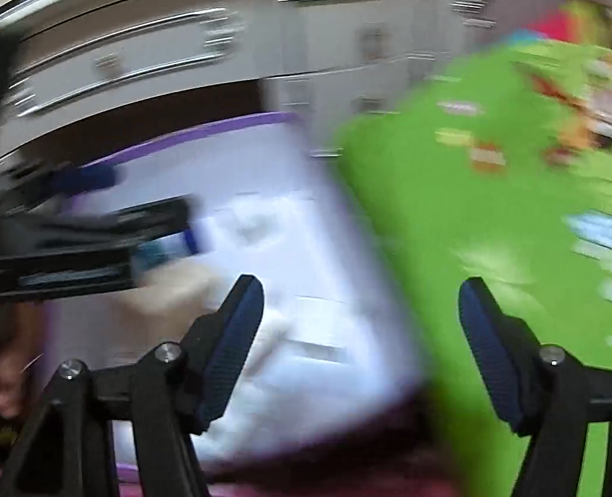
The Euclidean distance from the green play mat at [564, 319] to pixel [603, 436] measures 78 millimeters.
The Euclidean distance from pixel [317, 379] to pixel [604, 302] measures 219 millimeters.
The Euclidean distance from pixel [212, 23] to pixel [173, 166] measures 194 millimeters.
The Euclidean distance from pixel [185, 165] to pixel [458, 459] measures 371 millimeters.
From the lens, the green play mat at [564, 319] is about 173 millimeters away.
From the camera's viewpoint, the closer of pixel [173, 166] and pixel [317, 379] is pixel [317, 379].
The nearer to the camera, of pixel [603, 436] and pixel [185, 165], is pixel [603, 436].
